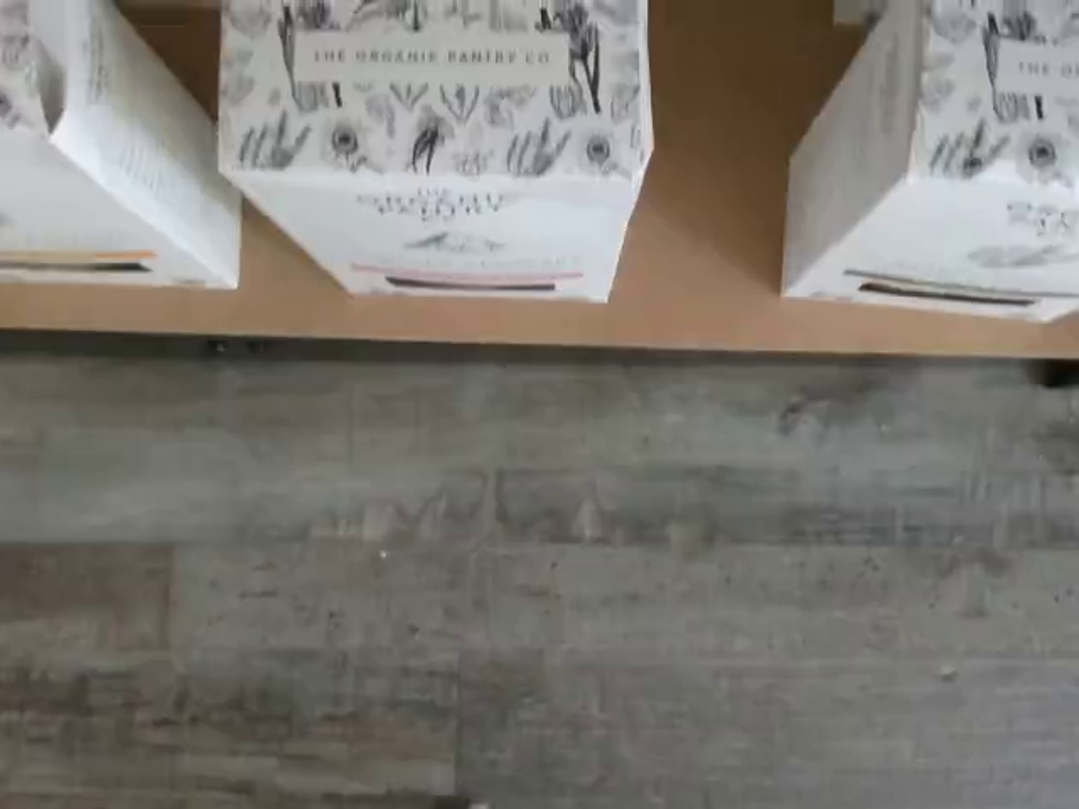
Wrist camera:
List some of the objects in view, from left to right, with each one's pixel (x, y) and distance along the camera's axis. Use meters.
white cardboard box: [108, 174], 0.326 m
white cardboard box: [439, 147], 0.285 m
white cardboard box: [941, 172], 0.284 m

